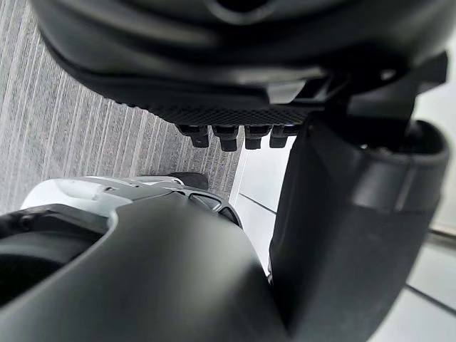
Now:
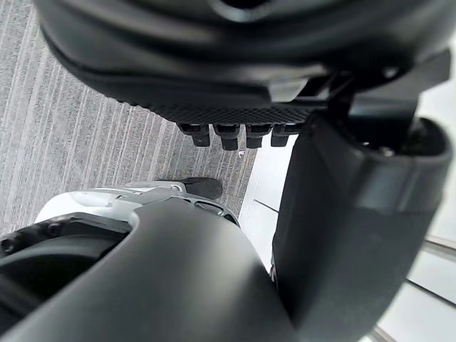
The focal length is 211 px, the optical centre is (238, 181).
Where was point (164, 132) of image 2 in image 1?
[145, 127]
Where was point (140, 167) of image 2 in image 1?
[121, 163]
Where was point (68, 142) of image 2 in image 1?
[45, 139]
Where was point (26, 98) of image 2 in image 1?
[1, 95]
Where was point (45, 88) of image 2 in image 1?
[20, 84]
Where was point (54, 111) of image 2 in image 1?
[29, 107]
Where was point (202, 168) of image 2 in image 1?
[186, 163]
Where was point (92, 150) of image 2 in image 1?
[70, 147]
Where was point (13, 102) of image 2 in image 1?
out of view
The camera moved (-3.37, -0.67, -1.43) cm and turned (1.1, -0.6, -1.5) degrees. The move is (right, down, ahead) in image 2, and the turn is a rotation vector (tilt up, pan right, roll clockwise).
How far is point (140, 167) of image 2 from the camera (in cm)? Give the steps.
In image 1: (121, 163)
Lens distortion: small
With the camera's turn undone = (121, 163) rotated by (-1.1, 0.6, 1.5) degrees = (125, 164)
Disparity in x = 125 − 140 = -15 px
Pixels from centre = 125 − 238 = -113 px
Depth = (focal length × move right − pixels from centre × move ahead) / disparity = (211 × (-3.37) − (-113) × (-1.43)) / (-15) = (-711.07 − 161.59) / (-15) = -872.66 / (-15) = 58.2 cm
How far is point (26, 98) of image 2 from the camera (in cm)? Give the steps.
In image 1: (1, 95)
Lens distortion: too large to triangulate
Depth by eye ≈ 51.1 cm
